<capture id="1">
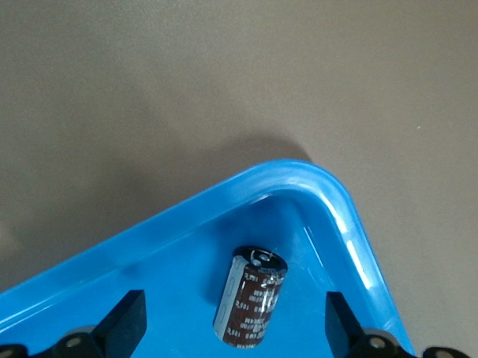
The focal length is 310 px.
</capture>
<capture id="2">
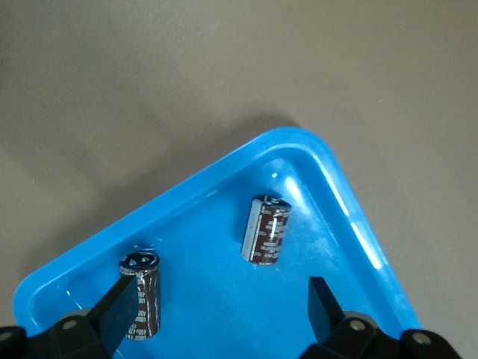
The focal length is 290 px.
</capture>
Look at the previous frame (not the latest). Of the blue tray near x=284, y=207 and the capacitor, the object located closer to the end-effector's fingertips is the capacitor.
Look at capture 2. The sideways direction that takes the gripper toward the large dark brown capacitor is left.
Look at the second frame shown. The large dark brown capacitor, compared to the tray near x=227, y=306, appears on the left side in the image.
